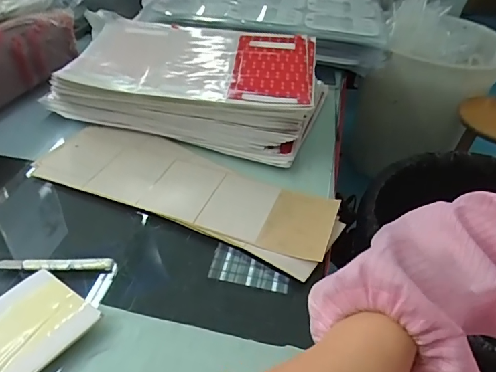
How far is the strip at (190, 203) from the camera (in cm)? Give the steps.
Opposite edges: (65, 142), (331, 245)
Actual size ≈ 31.9 cm
Apparent size = √((331 - 65)² + (245 - 142)²) = 285 px
Focal length ≈ 430 px
Distance from the camera = focal length · actual size / apparent size = 430 · 31.9 / 285 = 48.1 cm
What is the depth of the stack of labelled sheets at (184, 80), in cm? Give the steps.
Opposite edges: (52, 73), (308, 131)
Actual size ≈ 36.4 cm
Apparent size = √((308 - 52)² + (131 - 73)²) = 262 px
Distance from the camera = focal length · actual size / apparent size = 430 · 36.4 / 262 = 59.7 cm
